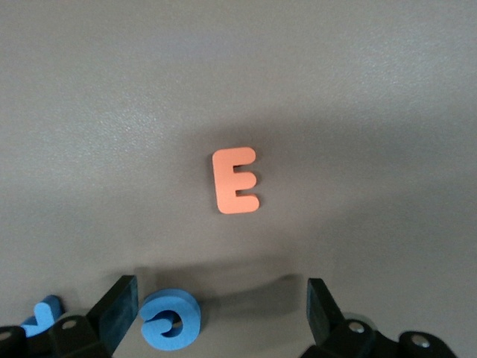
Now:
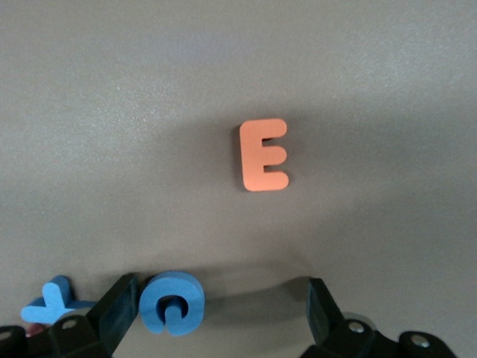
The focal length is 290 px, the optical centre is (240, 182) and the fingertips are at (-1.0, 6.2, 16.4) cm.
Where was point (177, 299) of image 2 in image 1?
[172, 314]
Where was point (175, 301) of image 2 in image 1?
[171, 315]
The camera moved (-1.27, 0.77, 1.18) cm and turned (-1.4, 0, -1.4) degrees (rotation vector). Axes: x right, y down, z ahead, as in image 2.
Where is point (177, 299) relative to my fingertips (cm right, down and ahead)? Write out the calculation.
Match in image 1: (172, 314)
Lens distortion: small
Corrected for the turn = (172, 314) rotated by (1.4, 0, 1.4) degrees = (170, 304)
Shift in x = 170 - 177 = -7 px, too small to triangulate
Estimated depth: about 14.5 cm
Right of the camera = (x - centre x) * depth / focal length = (177 - 240) * 14.5 / 290 = -3.1 cm
Down from the camera = (y - centre y) * depth / focal length = (299 - 182) * 14.5 / 290 = 5.8 cm
Offset = (right, down, depth) - fingertips = (-3.1, 5.8, 14.5) - (-1.0, 6.2, 16.4) = (-2.1, -0.4, -1.9) cm
Between the fingers? maybe
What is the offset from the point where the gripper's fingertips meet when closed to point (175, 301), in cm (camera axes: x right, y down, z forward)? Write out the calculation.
Match in image 1: (171, 315)
Lens distortion: small
Corrected for the turn = (171, 315) rotated by (1.4, 0, 1.4) degrees = (169, 305)
Shift in x = 169 - 175 = -6 px, too small to triangulate
Estimated depth: about 14.4 cm
Right of the camera = (x - centre x) * depth / focal length = (175 - 240) * 14.4 / 290 = -3.2 cm
Down from the camera = (y - centre y) * depth / focal length = (301 - 182) * 14.4 / 290 = 5.9 cm
Offset = (right, down, depth) - fingertips = (-3.2, 5.9, 14.4) - (-1.0, 6.2, 16.4) = (-2.2, -0.3, -2.0) cm
Between the fingers? maybe
